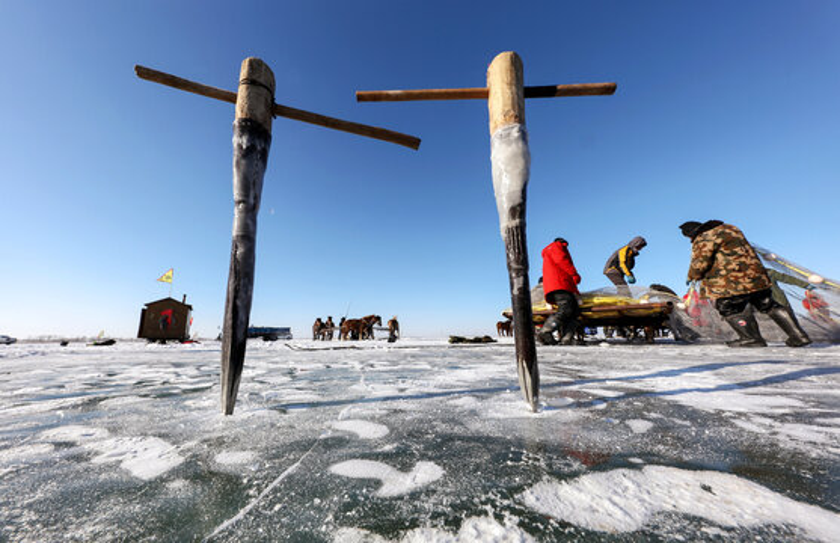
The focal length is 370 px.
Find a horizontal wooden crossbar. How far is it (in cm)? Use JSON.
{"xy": [279, 107], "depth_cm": 126.8}
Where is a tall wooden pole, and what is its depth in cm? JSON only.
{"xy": [246, 214], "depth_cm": 104.2}
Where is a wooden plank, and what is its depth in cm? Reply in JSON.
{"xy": [483, 92], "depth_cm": 123.2}
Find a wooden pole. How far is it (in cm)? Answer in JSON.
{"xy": [515, 205], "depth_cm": 101.1}
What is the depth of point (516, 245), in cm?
99.7
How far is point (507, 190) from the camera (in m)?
1.022
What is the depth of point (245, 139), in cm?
108.8
